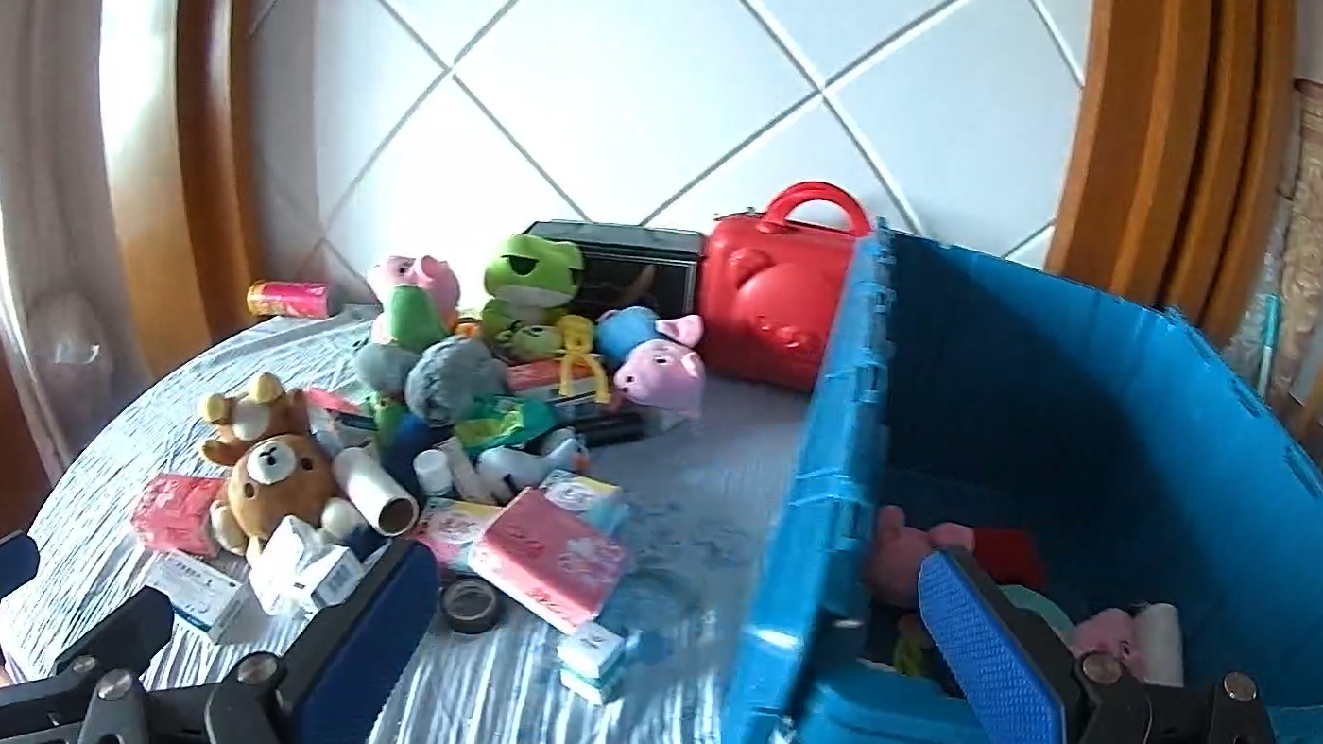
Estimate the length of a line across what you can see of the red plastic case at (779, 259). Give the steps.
Actual size ≈ 29.8 cm
Edges: (736, 377), (808, 181)
Apparent size = √((808 - 736)² + (377 - 181)²) = 209 px
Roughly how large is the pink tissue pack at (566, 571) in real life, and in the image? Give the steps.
Actual size ≈ 11.2 cm
Edges: (493, 521), (606, 599)
Apparent size = √((606 - 493)² + (599 - 521)²) = 137 px
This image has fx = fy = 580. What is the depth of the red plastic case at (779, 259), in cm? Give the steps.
Depth = focal length × actual size / apparent size = 580 × 29.8 / 209 = 82.7 cm
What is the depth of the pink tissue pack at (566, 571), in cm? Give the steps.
Depth = focal length × actual size / apparent size = 580 × 11.2 / 137 = 47.4 cm
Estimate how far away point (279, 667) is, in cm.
6.2
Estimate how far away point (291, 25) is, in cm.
74.9
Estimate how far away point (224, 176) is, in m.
0.789
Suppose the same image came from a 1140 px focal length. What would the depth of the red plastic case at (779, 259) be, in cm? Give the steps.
Depth = focal length × actual size / apparent size = 1140 × 29.8 / 209 = 162.5 cm
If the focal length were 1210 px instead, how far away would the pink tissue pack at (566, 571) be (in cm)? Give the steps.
Depth = focal length × actual size / apparent size = 1210 × 11.2 / 137 = 98.9 cm
